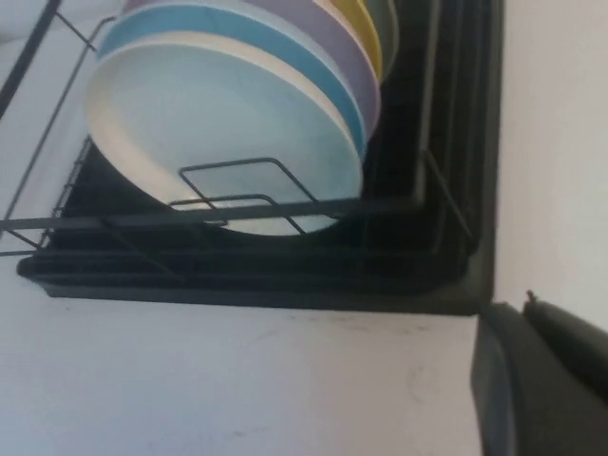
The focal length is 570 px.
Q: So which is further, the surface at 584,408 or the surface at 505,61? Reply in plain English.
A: Looking at the surface at 584,408 and the surface at 505,61, the one further back is the surface at 505,61.
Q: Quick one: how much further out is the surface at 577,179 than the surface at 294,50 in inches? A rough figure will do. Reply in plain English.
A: The difference in camera distance, the surface at 577,179 minus the surface at 294,50, is 3 inches.
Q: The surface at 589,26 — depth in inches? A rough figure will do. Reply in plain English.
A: The camera depth at the surface at 589,26 is 18 inches.
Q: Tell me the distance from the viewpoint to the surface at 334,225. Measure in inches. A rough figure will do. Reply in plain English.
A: The distance from the camera to the surface at 334,225 is 16 inches.
